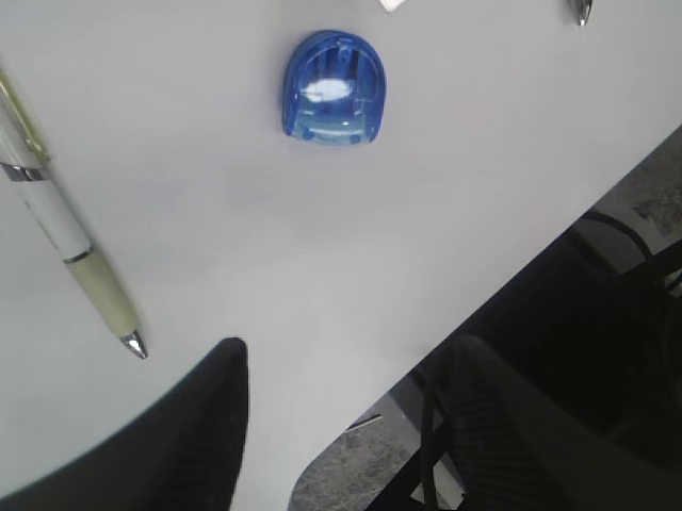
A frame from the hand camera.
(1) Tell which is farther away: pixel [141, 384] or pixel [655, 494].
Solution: pixel [141, 384]
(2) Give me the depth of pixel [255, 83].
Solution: 0.19 meters
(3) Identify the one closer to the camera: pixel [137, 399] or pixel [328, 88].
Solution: pixel [328, 88]
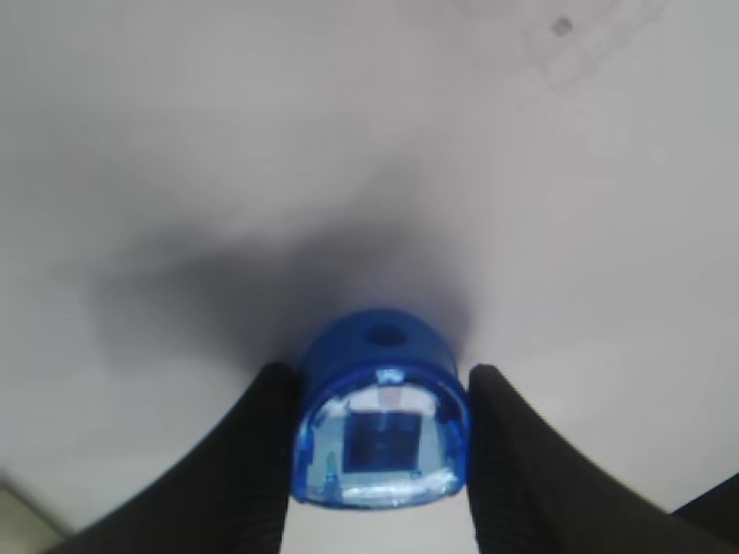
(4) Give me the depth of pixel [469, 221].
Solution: 0.10 meters
